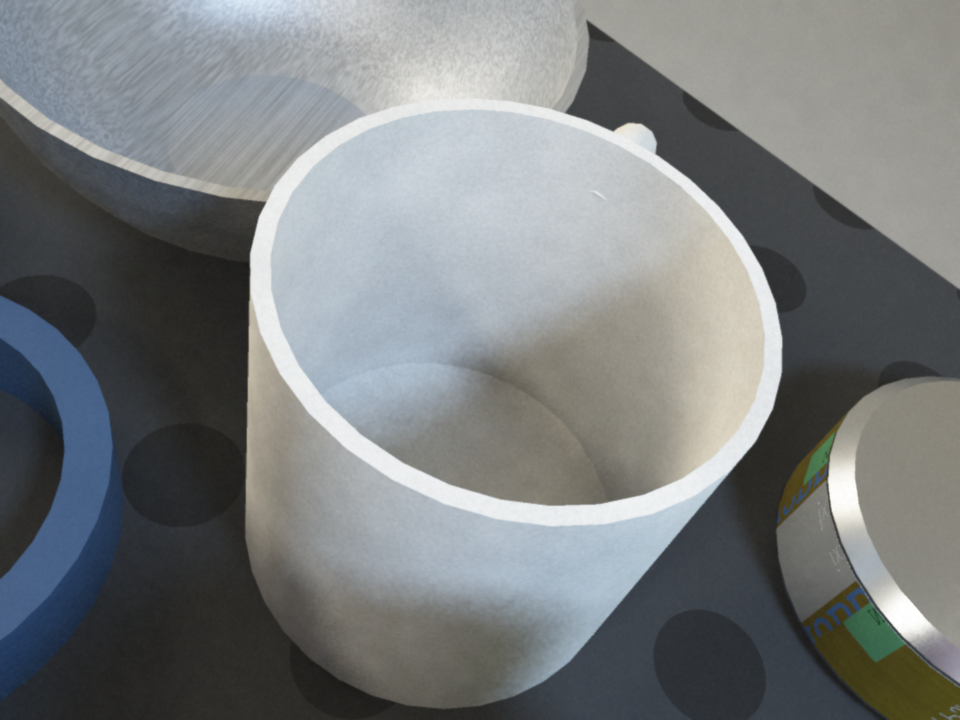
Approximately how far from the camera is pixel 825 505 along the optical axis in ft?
0.707

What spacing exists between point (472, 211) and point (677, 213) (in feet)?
0.144

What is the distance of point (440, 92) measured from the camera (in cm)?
29.4

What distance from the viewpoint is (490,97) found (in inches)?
11.09

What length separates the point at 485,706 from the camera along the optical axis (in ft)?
0.667

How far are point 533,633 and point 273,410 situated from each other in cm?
6.1

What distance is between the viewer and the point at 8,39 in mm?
240

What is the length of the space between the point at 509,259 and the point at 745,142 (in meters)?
0.156

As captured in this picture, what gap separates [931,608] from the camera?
0.198m

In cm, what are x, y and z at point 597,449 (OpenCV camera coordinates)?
(2.9, 2.2, 23.5)

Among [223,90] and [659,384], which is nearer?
[659,384]

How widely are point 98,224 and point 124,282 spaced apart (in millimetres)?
21

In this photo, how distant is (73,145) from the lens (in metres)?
0.191

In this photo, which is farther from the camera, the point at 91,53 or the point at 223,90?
the point at 223,90

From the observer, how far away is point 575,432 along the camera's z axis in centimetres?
24.2

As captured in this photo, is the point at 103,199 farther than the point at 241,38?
No

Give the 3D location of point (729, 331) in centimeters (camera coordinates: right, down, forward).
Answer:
(4.5, -0.5, 17.6)

